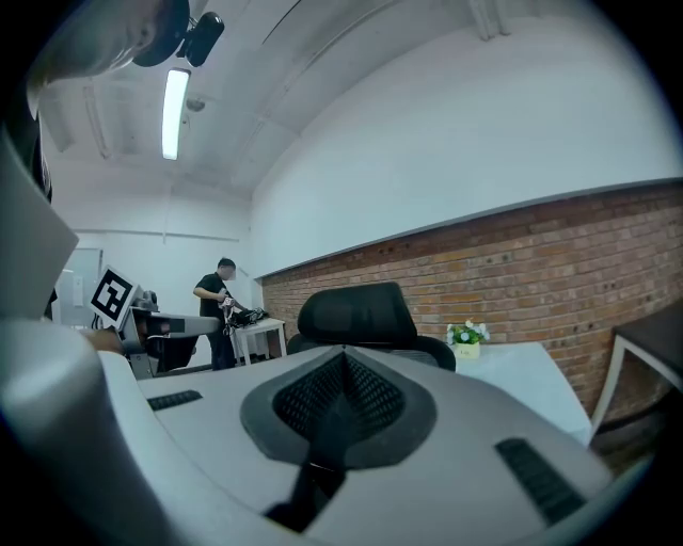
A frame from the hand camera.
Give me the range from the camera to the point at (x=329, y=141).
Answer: 1.23 m
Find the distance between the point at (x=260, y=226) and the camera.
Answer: 2.20 m
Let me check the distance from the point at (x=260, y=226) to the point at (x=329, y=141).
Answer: 1.56 m
